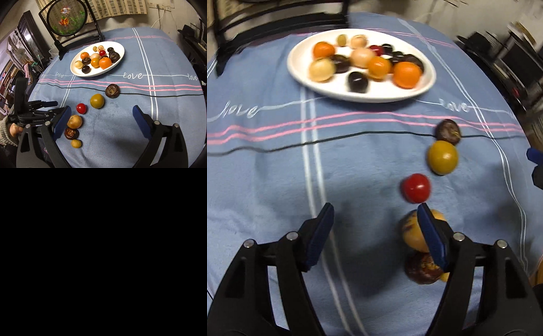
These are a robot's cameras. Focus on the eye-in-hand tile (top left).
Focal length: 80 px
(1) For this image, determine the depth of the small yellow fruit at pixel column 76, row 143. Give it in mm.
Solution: 157 mm.
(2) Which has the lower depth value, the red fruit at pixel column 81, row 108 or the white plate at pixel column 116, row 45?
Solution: The red fruit.
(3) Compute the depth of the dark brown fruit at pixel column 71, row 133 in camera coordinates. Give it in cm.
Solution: 18.0 cm.
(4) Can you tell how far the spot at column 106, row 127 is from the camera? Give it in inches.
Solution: 7.1 in.
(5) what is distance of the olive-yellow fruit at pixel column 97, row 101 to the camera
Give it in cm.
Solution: 20.4 cm.
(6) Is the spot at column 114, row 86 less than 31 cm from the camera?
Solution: Yes.
